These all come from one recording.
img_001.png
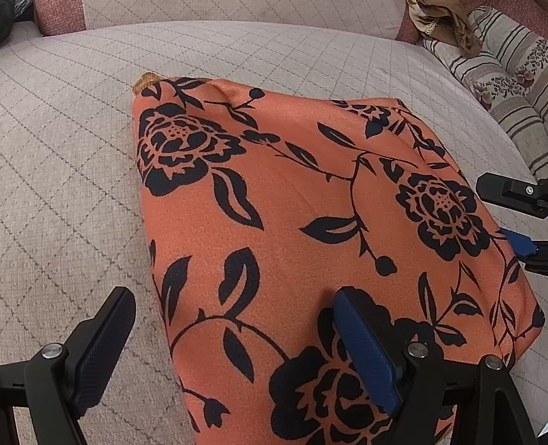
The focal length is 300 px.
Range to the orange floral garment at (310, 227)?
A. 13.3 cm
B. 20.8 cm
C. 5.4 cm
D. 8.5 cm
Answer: A
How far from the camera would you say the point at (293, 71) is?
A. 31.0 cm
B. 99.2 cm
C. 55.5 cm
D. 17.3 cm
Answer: A
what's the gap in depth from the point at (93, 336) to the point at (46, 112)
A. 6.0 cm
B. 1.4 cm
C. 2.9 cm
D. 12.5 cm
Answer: D
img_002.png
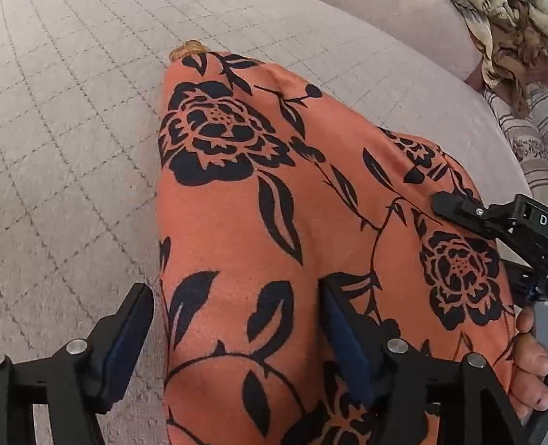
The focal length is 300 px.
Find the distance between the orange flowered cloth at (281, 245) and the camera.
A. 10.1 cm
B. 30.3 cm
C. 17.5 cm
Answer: A
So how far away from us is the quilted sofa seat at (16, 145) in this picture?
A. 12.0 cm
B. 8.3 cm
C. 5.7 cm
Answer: A
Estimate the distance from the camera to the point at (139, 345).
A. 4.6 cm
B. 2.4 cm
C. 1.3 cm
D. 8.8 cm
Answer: D
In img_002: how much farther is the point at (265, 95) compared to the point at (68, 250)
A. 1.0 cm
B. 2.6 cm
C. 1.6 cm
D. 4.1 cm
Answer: D
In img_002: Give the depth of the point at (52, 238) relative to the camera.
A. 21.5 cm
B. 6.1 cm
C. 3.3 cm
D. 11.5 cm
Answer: D
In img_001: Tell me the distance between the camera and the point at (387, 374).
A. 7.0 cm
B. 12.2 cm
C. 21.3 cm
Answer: A
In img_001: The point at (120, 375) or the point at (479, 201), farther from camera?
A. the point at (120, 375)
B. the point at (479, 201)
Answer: B
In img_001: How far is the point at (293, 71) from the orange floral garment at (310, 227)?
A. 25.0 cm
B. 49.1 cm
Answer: A
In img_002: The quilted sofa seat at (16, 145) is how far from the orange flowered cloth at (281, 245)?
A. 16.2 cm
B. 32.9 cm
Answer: A
